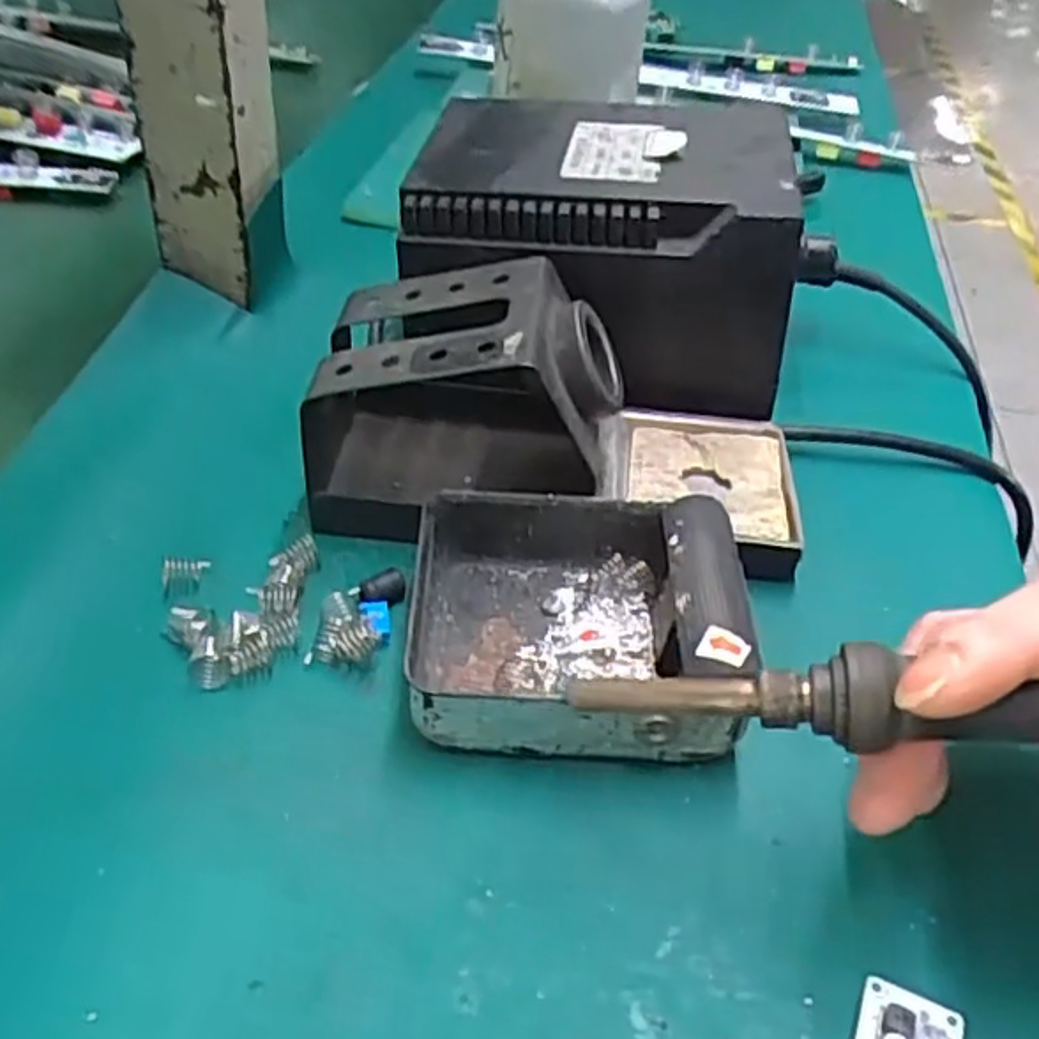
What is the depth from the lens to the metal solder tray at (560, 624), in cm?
27.9
